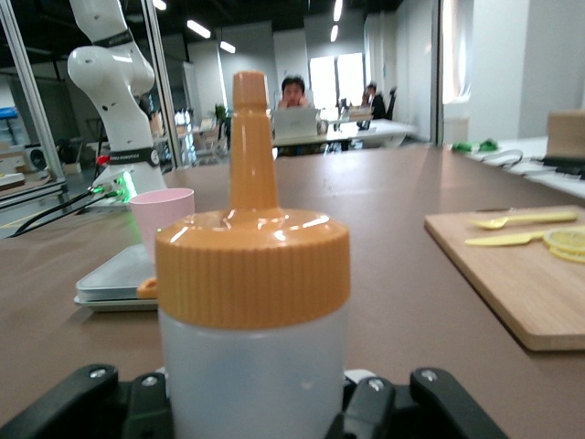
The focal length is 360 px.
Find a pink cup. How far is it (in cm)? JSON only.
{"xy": [157, 209], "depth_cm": 39.8}
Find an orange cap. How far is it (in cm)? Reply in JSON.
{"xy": [252, 265], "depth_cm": 7.8}
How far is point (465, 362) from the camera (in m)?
0.282
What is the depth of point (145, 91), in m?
1.001
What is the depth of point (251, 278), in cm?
7.8
